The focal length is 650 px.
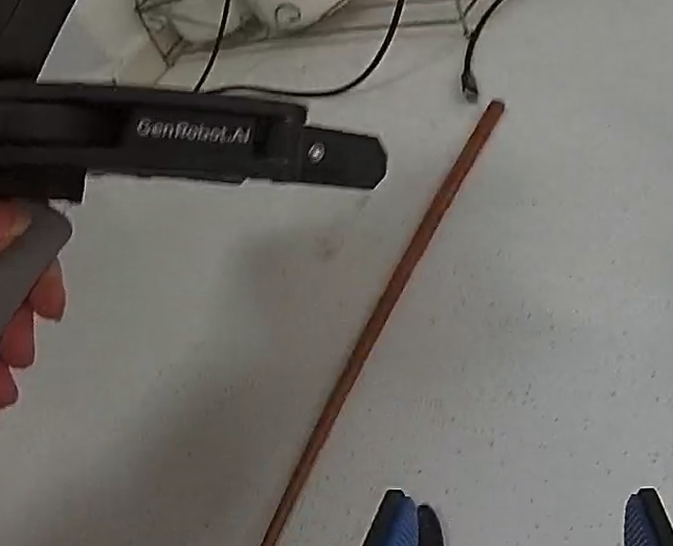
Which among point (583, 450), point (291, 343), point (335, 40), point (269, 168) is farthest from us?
point (335, 40)

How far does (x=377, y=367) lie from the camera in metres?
0.26

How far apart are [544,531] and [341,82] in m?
0.32

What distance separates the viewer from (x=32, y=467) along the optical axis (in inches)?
13.17

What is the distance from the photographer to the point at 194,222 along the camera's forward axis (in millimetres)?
391

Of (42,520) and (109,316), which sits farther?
(109,316)

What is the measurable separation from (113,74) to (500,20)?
337 millimetres

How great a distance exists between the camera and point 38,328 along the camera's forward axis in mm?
412

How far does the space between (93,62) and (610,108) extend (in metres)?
0.45

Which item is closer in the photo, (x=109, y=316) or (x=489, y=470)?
(x=489, y=470)

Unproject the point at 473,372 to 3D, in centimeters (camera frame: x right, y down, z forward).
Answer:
(5.3, 3.8, 24.2)

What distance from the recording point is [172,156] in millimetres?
153

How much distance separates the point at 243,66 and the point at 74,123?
0.38m

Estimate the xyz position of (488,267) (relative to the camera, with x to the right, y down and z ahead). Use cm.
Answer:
(6.5, -0.3, 27.0)

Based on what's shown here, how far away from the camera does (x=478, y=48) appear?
1.247ft

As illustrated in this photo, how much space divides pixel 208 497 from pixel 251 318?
0.09 m

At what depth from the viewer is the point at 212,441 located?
0.924 feet

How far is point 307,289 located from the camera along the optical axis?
1.017 feet

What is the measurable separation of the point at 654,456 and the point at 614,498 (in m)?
0.02

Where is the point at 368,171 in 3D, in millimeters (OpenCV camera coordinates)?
(10, -34, 213)

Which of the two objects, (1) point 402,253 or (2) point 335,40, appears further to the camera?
(2) point 335,40

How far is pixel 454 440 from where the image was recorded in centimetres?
22.8

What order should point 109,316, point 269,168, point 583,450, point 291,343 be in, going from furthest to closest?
point 109,316
point 291,343
point 583,450
point 269,168
